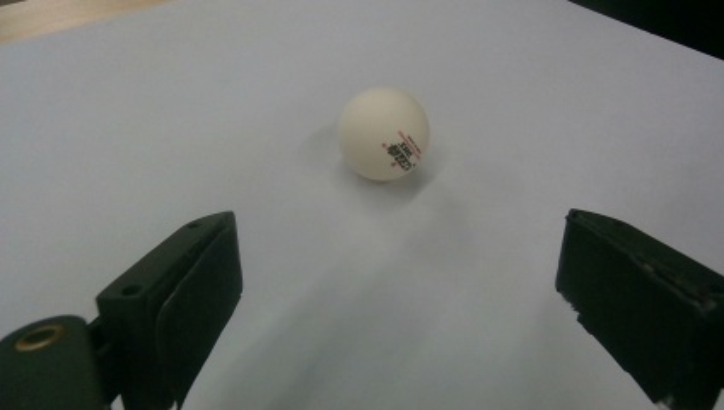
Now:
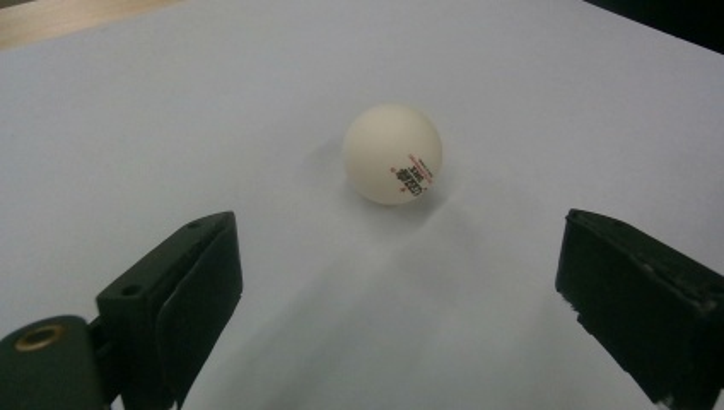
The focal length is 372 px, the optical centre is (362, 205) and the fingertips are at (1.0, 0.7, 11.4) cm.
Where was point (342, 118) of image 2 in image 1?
[336, 105]
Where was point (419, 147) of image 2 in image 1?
[408, 125]
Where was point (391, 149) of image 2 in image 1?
[382, 126]
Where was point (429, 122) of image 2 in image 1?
[417, 103]
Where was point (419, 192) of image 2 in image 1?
[408, 167]
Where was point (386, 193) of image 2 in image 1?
[378, 169]
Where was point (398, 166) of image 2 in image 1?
[389, 142]
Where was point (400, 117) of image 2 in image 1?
[390, 97]
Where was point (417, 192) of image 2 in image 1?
[407, 166]
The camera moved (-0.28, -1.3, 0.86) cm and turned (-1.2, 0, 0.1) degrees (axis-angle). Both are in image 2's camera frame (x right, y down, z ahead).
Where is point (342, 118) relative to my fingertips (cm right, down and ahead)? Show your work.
Same point in image 1: (336, 105)
Lens distortion: small
With the camera's turn undone = (336, 105) rotated by (1.2, 0, -0.1) degrees = (336, 97)
Parallax in y = 97 − 118 = -21 px
Pixels from centre = 97 − 205 = -108 px
Depth = (focal length × move down − pixels from centre × move ahead) / parallax = (372 × (-1.3) − (-108) × 0.86) / (-21) = (-483.6 − (-92.88)) / (-21) = -390.72 / (-21) = 18.6 cm
Right of the camera = (x − centre x) × depth / focal length = (342 − 362) × 18.6 / 372 = -1.0 cm
Down from the camera = (y − centre y) × depth / focal length = (118 − 205) × 18.6 / 372 = -4.4 cm
From the fingertips = (right, down, depth) − fingertips = (-1.0, -4.4, 18.6) − (1.0, 0.7, 11.4) = (-2.0, -5.1, 7.2) cm
Between the fingers? no
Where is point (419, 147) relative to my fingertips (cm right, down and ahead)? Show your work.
Same point in image 1: (408, 125)
Lens distortion: small
With the camera's turn undone = (408, 125) rotated by (1.2, 0, -0.1) degrees = (408, 117)
Parallax in y = 117 − 147 = -30 px
Pixels from centre = 117 − 205 = -88 px
Depth = (focal length × move down − pixels from centre × move ahead) / parallax = (372 × (-1.3) − (-88) × 0.86) / (-30) = (-483.6 − (-75.68)) / (-30) = -407.92 / (-30) = 13.6 cm
Right of the camera = (x − centre x) × depth / focal length = (419 − 362) × 13.6 / 372 = 2.1 cm
Down from the camera = (y − centre y) × depth / focal length = (147 − 205) × 13.6 / 372 = -2.1 cm
From the fingertips = (right, down, depth) − fingertips = (2.1, -2.1, 13.6) − (1.0, 0.7, 11.4) = (1.1, -2.8, 2.2) cm
Between the fingers? no
